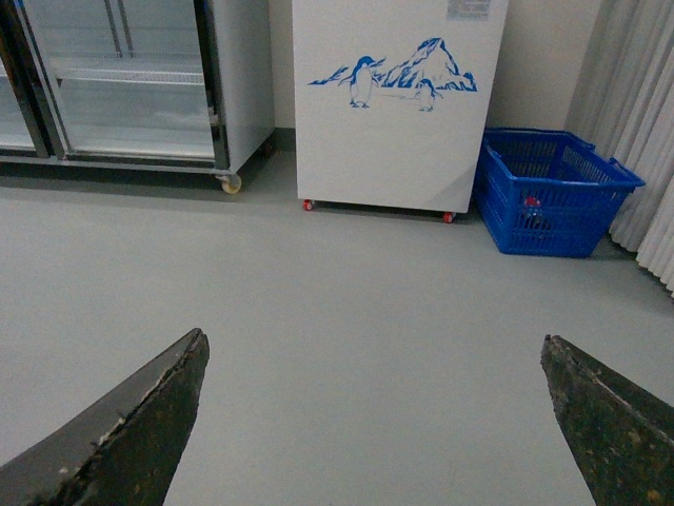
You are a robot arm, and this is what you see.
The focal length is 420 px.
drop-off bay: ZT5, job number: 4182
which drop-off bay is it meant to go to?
bay ZT5
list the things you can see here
a glass-fronted cabinet, a white unit with a penguin drawing, a blue basket, a pale curtain, a grey floor and two dark gripper fingers.
The fridge located at (395,105) — depth, in mm?
Depth: 1149 millimeters.
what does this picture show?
it shows a mostly empty grey floor with a glass-fronted cabinet, a white wheeled unit and a blue basket along the back, seen between two dark gripper fingers.
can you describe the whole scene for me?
a bare grey floor stretches out in front of a glass-fronted cabinet with empty shelves and a white unit on small wheels, with a blue drawing of penguins and mountains on its front. a blue plastic basket sits to the right of the white unit, next to a pale curtain. two dark, worn gripper fingers poke in from the bottom corners.
Work out how far the point located at (531,203) is from the fridge located at (395,105). Give it in mm.
That's roughly 443 millimeters.
